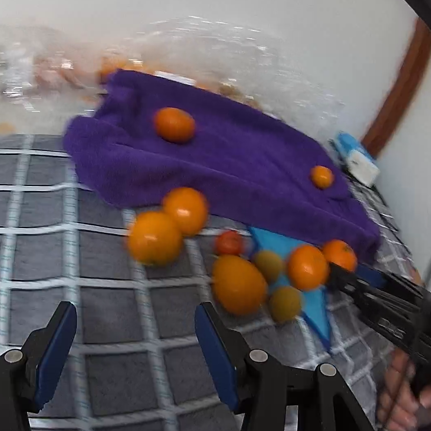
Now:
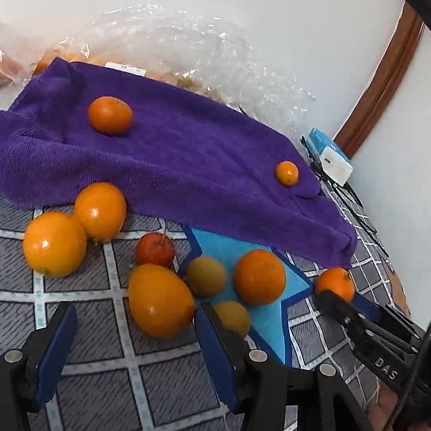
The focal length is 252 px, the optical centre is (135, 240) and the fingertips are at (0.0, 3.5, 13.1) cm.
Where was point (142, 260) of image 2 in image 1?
[220, 252]
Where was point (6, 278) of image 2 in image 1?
[111, 268]
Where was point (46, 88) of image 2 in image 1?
[119, 98]
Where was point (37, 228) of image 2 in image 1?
[144, 225]
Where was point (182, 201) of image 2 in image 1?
[248, 204]
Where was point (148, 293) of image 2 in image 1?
[231, 279]
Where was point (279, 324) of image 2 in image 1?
[321, 308]
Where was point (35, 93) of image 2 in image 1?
[114, 104]
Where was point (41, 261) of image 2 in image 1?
[149, 253]
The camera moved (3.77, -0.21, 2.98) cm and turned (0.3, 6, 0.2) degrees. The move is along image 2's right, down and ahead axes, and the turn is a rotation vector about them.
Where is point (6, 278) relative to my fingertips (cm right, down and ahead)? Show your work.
Match in image 1: (111, 268)
Lens distortion: too large to triangulate
Depth ≈ 11.9 cm
Right of the camera ≈ -6.7 cm
Down from the camera ≈ 2.0 cm
Offset = (right, down, depth) - fingertips = (-6.7, 2.0, 11.9) - (0.0, 3.5, 13.1) = (-6.7, -1.5, -1.2) cm
Would closing now pinch that exact spot? no
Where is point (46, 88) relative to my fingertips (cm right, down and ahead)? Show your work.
Match in image 1: (119, 98)
Lens distortion: too large to triangulate
Depth ≈ 17.6 cm
Right of the camera ≈ -7.5 cm
Down from the camera ≈ -13.0 cm
Offset = (right, down, depth) - fingertips = (-7.5, -13.0, 17.6) - (0.0, 3.5, 13.1) = (-7.5, -16.5, 4.5) cm
Would closing now pinch that exact spot? no
